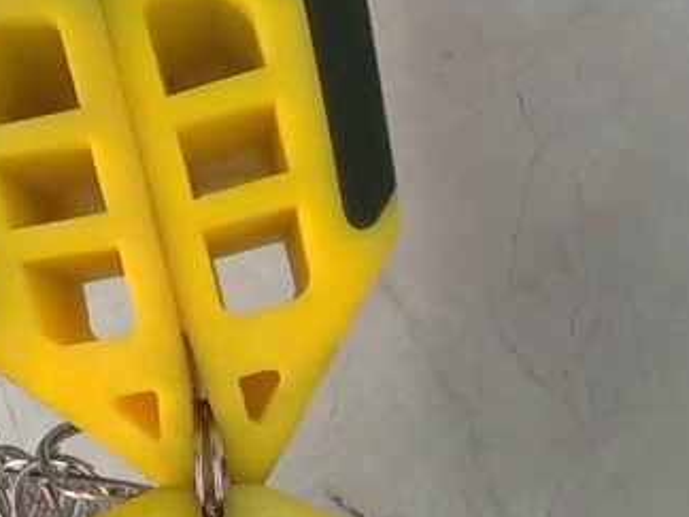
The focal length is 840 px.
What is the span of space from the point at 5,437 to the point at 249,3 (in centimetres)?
24.1

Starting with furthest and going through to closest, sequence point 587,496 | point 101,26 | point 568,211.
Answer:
point 568,211 > point 587,496 > point 101,26

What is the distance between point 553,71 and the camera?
36.2cm

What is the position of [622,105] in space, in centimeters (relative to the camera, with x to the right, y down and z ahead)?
(11.0, -6.2, 35.8)

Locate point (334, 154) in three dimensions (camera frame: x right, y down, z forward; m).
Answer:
(-0.001, -0.011, 0.087)

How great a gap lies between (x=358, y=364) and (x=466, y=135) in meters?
0.107

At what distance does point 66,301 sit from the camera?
95mm

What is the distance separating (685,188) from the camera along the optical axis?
0.344 meters

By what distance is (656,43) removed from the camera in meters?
0.372

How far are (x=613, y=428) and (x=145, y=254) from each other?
250 mm

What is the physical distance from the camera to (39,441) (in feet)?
0.914

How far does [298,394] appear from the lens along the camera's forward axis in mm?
95

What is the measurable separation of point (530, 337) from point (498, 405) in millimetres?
28

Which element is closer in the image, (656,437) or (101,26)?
(101,26)

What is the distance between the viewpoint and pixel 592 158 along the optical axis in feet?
1.135

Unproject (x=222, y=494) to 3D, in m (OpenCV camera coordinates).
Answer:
(-0.013, 0.025, 0.088)

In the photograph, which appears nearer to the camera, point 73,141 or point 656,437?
point 73,141

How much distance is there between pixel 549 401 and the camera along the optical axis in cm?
30.4

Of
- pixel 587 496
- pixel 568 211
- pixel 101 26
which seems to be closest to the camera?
pixel 101 26

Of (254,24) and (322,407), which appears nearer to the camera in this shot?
(254,24)

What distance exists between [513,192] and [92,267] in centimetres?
26.5

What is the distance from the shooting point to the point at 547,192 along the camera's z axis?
1.108 ft

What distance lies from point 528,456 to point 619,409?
0.120ft
